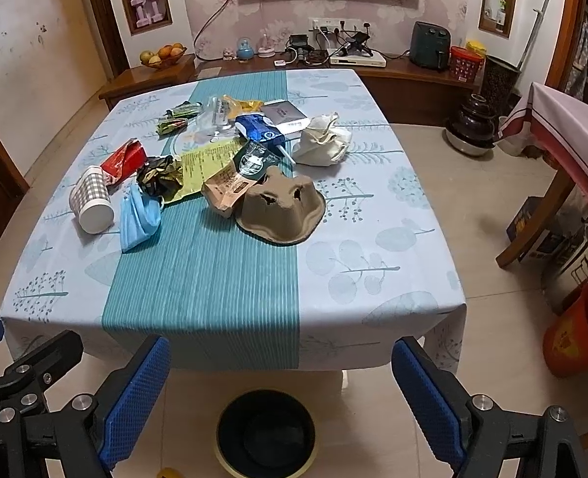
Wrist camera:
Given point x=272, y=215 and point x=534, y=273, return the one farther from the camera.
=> point x=534, y=273
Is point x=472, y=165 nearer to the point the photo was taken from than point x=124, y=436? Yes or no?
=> no
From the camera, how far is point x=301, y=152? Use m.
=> 0.451
